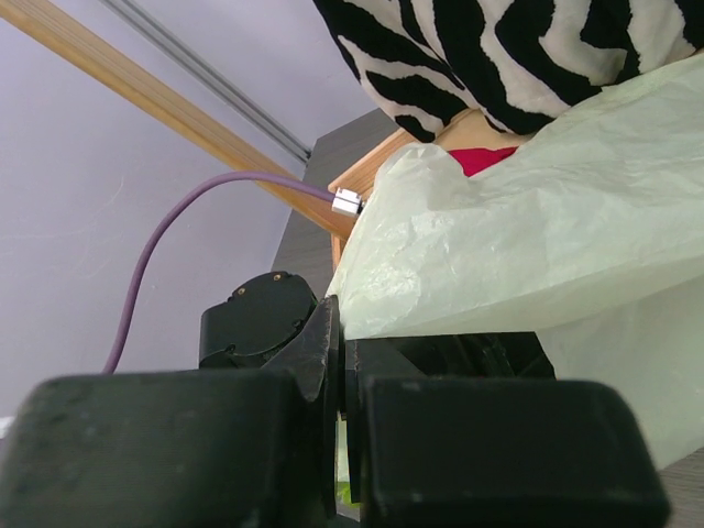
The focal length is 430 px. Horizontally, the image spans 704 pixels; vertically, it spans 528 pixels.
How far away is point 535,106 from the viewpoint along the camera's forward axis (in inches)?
18.78

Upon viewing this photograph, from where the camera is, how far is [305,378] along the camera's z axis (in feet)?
0.265

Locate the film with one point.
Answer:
(528, 220)

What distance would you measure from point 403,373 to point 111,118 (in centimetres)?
82.7

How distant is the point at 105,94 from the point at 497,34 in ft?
2.148

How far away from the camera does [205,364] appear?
0.709ft

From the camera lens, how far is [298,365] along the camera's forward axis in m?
0.088

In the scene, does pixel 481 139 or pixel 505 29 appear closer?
pixel 505 29

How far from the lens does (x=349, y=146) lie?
0.865m

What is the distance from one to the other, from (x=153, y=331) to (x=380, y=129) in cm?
54.8

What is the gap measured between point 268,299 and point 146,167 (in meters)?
0.658

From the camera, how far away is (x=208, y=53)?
83.8 centimetres

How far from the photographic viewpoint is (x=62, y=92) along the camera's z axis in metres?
0.689

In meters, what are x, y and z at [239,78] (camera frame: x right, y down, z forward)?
(-0.235, -0.379, 0.879)

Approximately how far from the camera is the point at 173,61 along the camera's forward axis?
2.724 feet

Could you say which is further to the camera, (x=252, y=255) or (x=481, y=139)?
(x=252, y=255)

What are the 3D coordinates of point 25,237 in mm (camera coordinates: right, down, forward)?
(-485, -39, 631)

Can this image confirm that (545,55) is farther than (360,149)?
No
